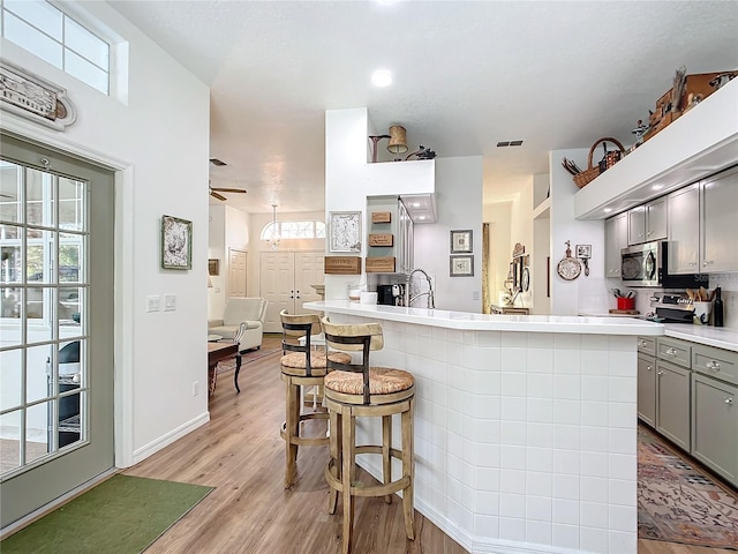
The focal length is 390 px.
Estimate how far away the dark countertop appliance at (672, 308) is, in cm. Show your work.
Edge pixels: (651, 306), (694, 306)
Real span ≈ 38.9 cm
Span in pixels = 694 - 651 = 43 px
Depth = focal length × real span / span in pixels = 390 × 38.9 / 43 = 352.8 cm
